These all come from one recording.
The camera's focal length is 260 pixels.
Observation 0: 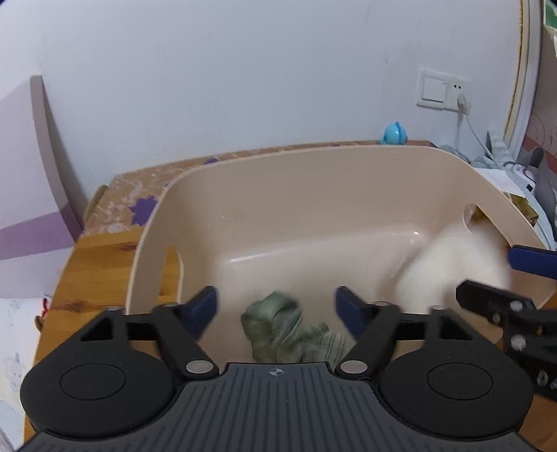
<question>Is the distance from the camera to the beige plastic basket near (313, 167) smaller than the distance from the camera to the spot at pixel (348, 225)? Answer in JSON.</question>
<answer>{"value": true}</answer>
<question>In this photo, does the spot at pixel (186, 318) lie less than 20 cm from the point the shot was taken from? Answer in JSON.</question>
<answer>{"value": true}</answer>
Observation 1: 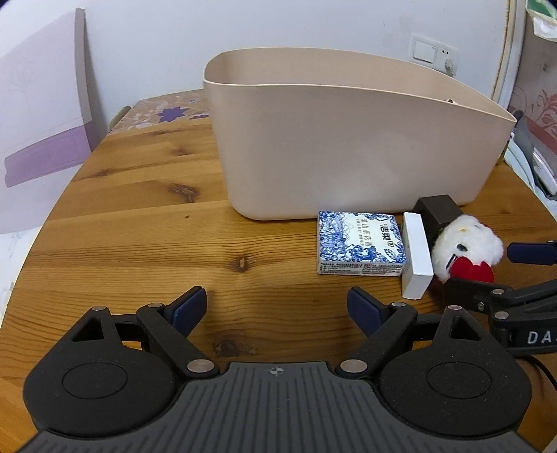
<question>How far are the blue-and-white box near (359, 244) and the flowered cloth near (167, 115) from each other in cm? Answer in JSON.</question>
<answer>{"value_cm": 41.3}</answer>
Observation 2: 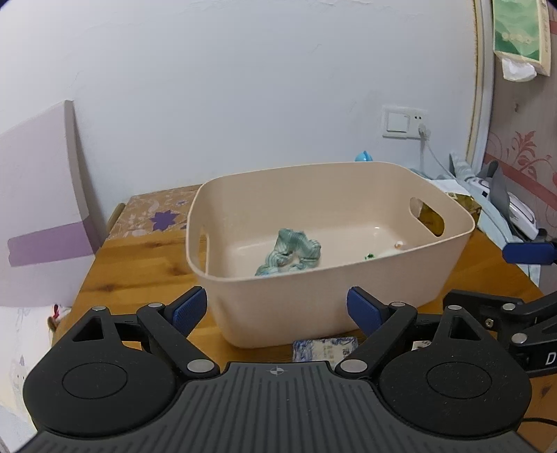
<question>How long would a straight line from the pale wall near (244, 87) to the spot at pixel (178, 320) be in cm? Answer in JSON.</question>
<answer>{"value_cm": 55.0}</answer>
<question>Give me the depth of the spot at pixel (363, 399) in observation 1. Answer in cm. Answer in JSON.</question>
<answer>{"value_cm": 4.7}</answer>
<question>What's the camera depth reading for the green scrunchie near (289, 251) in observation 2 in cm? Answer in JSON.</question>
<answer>{"value_cm": 33.3}</answer>
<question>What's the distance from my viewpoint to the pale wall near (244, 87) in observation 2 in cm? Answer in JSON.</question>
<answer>{"value_cm": 52.1}</answer>
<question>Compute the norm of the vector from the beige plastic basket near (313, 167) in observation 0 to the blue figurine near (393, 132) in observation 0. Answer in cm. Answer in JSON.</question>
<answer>{"value_cm": 28.9}</answer>
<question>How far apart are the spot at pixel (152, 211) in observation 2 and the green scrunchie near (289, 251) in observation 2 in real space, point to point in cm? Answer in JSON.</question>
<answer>{"value_cm": 34.9}</answer>
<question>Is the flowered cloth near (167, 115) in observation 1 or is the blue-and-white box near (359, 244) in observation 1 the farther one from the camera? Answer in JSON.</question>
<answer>{"value": "flowered cloth"}</answer>
